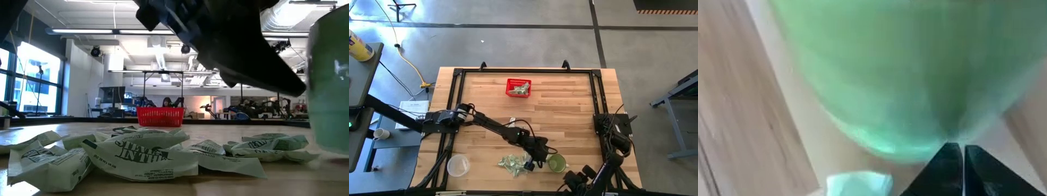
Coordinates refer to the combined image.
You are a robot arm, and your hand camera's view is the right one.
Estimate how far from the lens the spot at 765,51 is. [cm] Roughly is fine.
Roughly 19 centimeters from the viewpoint.

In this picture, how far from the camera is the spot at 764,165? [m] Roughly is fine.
0.16 meters or so.

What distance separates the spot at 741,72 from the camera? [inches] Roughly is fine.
The camera is 7 inches from the spot at 741,72.

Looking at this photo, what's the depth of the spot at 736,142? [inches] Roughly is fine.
7 inches from the camera.

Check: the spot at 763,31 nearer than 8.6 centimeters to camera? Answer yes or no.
no

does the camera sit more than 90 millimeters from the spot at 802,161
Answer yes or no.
yes

